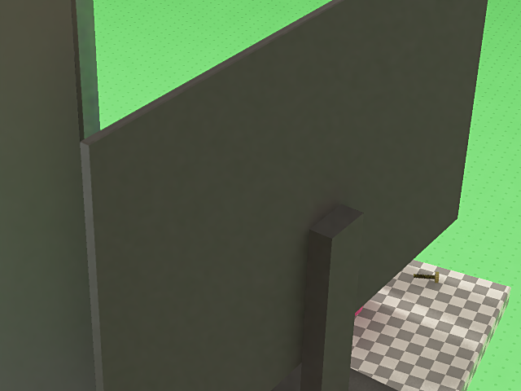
1. Range to the surface at column 36, row 367? Answer in a sentence.
From the viewpoint of this photo, the surface at column 36, row 367 is 1009 millimeters away.
2. What is the depth value of the surface at column 221, row 183? Answer in a sentence.
The scene depth at the surface at column 221, row 183 is 933 millimeters.
3. How much distance lies between the surface at column 339, row 175 and the surface at column 221, row 183, point to point? Answer in a sentence.
The vector from the surface at column 339, row 175 to the surface at column 221, row 183 has a length of 201 millimeters.
